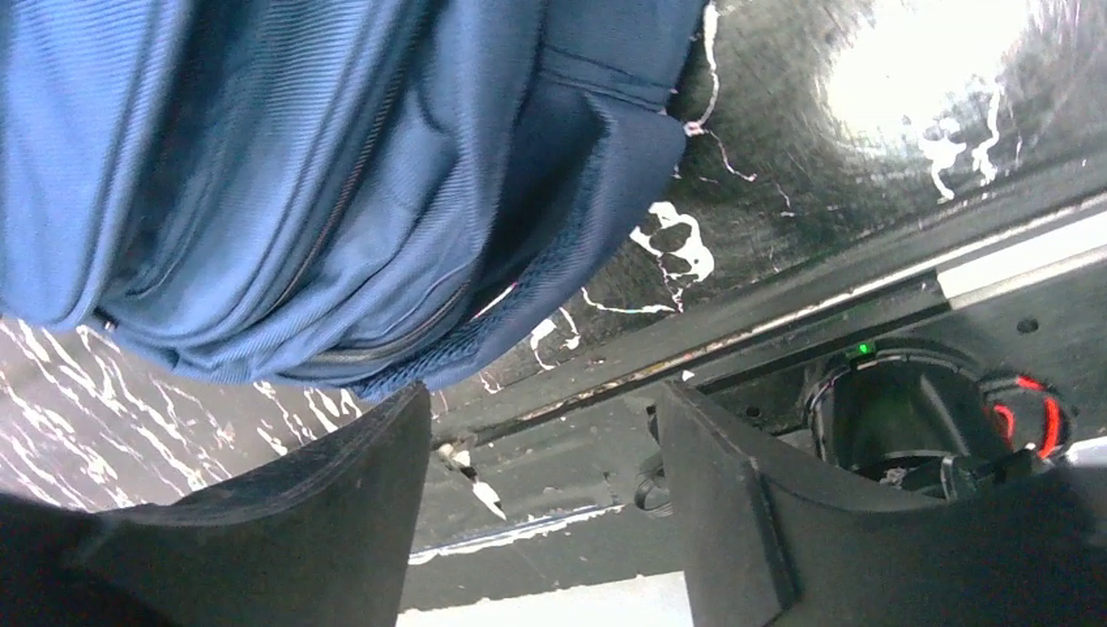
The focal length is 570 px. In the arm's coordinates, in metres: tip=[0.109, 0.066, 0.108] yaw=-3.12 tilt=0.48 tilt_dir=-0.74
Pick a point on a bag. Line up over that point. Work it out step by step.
Bag: pixel (302, 169)
Spot straight below the gripper: (572, 311)
Error right in the image ≈ -0.066 m
Error up in the image ≈ 0.048 m
Image right, in the arm's axes = (cos(yaw), sin(yaw)) = (cos(-3.12), sin(-3.12)) = (-1.000, -0.022)
Image up, in the arm's axes = (-sin(yaw), cos(yaw)) = (0.022, -1.000)
Move = error right × image right + error up × image up = -0.066 × (-1.000, -0.022) + 0.048 × (0.022, -1.000) = (0.067, -0.047) m
Goal = tip + move = (0.109, 0.066) + (0.067, -0.047) = (0.176, 0.019) m
Length of the move = √(0.067² + (-0.047)²) = 0.082 m
Lined up before moving (within 0.02 m)? 0.082 ≥ 0.02, so no
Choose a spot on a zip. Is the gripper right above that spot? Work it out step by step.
Zip: pixel (340, 355)
Spot straight below the gripper: (572, 311)
Error right in the image ≈ -0.076 m
Error up in the image ≈ -0.020 m
Image right, in the arm's axes = (cos(yaw), sin(yaw)) = (cos(-3.12), sin(-3.12)) = (-1.000, -0.022)
Image up, in the arm's axes = (-sin(yaw), cos(yaw)) = (0.022, -1.000)
Move = error right × image right + error up × image up = -0.076 × (-1.000, -0.022) + (-0.020) × (0.022, -1.000) = (0.076, 0.022) m
Goal = tip + move = (0.109, 0.066) + (0.076, 0.022) = (0.185, 0.088) m
Length of the move = √(0.076² + 0.022²) = 0.079 m
Lined up (within 0.02 m)? 0.079 ≥ 0.02, so no
